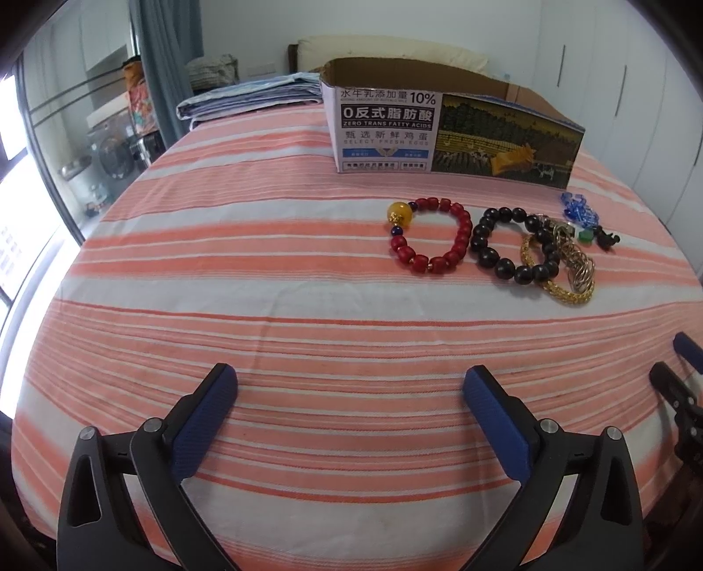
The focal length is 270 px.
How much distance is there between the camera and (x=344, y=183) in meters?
0.213

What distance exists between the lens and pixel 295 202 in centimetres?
19.7

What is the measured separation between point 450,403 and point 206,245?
0.176 metres

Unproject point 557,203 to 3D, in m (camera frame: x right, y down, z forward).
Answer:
(0.218, -0.091, 0.211)

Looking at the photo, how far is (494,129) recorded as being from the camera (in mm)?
188

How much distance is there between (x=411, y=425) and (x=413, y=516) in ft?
0.129

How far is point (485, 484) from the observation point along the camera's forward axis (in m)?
0.079

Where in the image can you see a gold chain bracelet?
(564,293)

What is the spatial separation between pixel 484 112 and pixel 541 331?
18.4 cm

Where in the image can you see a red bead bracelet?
(433, 239)

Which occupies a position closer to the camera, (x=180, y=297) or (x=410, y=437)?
(x=410, y=437)

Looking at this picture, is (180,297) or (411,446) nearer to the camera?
(411,446)

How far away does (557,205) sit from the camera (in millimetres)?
208

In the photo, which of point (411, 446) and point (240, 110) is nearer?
point (411, 446)

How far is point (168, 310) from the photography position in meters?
0.135

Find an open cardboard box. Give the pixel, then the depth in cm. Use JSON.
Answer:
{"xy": [453, 131], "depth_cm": 19.4}

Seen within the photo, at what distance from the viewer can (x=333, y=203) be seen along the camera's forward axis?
7.67 inches

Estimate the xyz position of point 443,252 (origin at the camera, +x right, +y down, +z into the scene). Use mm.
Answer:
(58, -24, 161)

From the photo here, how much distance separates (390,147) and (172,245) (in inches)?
7.69

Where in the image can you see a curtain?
(167, 66)

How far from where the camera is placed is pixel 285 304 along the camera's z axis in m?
0.137

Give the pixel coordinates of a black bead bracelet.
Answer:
[509,250]
